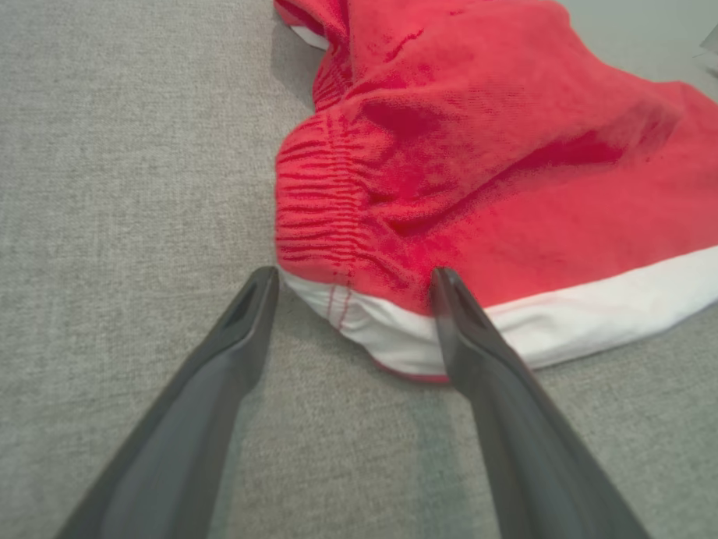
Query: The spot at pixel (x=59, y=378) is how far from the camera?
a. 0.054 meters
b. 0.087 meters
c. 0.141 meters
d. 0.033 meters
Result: b
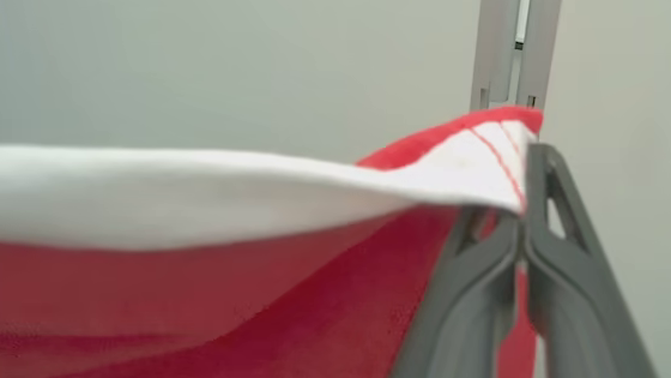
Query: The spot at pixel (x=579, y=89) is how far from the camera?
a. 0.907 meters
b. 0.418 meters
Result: b
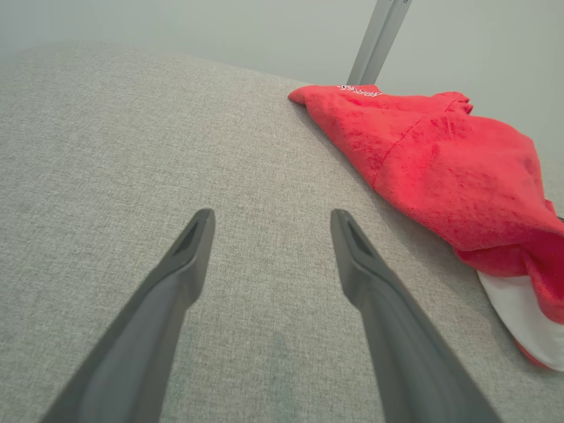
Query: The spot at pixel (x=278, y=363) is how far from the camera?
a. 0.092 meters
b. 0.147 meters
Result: b
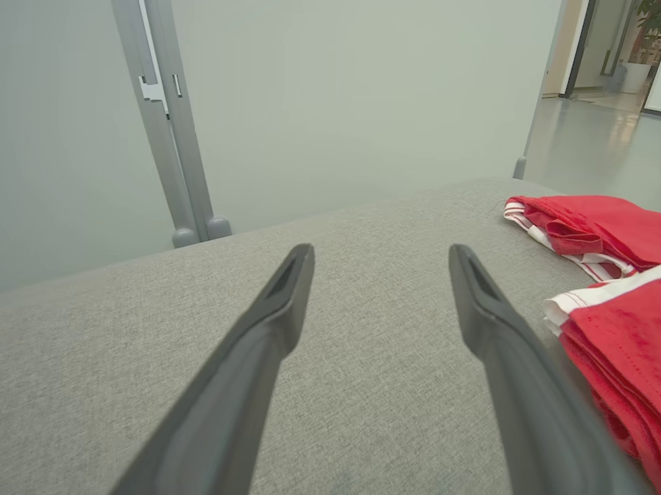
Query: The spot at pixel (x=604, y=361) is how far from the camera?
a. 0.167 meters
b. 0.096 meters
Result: a
